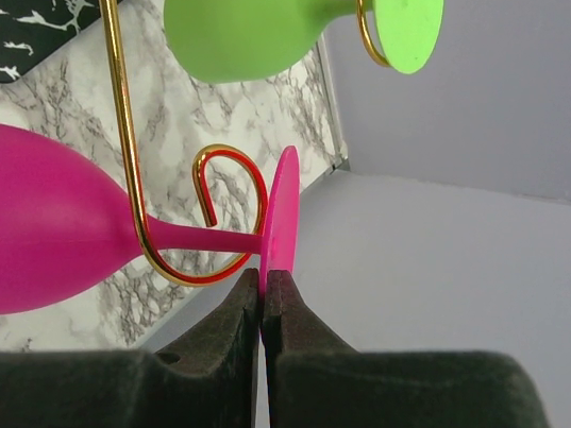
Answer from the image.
* **camera-nearest of the surface at [54, 102] and the surface at [514, 112]:** surface at [54, 102]
* **camera depth of the surface at [188, 337] (mm):** 85
* **further back: the surface at [235, 321] or the surface at [502, 70]:** surface at [502, 70]
* **depth at the surface at [436, 387] (mm):** 32
* **line length the surface at [514, 112] to the surface at [54, 102] (mm):** 524
* **lens-to-surface at [449, 286] distance (mm):** 497
